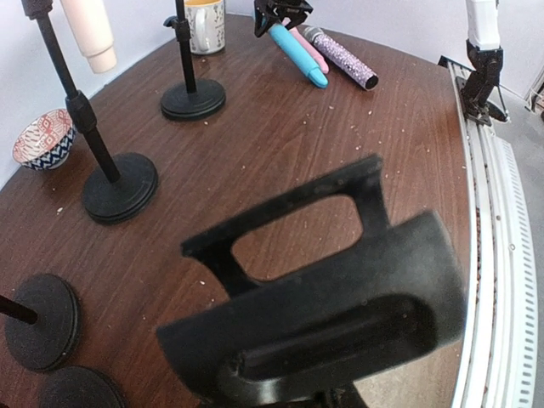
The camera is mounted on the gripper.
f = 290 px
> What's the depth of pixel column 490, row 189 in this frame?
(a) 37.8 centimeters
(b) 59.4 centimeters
(a) 37.8 centimeters
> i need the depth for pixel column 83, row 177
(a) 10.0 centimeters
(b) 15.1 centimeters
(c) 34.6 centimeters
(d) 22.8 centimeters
(c) 34.6 centimeters
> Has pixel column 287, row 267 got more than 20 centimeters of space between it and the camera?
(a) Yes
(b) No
(a) Yes
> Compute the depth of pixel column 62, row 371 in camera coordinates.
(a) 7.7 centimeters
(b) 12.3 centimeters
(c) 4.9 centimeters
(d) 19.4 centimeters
(d) 19.4 centimeters
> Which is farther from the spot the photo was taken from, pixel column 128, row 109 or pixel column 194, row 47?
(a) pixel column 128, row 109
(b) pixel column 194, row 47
(b) pixel column 194, row 47
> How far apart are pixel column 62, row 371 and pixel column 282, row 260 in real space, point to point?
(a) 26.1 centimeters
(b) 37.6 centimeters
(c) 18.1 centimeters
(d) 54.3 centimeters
(a) 26.1 centimeters
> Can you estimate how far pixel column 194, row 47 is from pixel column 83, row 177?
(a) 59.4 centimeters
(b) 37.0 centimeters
(b) 37.0 centimeters
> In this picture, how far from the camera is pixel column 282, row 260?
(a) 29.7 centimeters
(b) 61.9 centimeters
(a) 29.7 centimeters
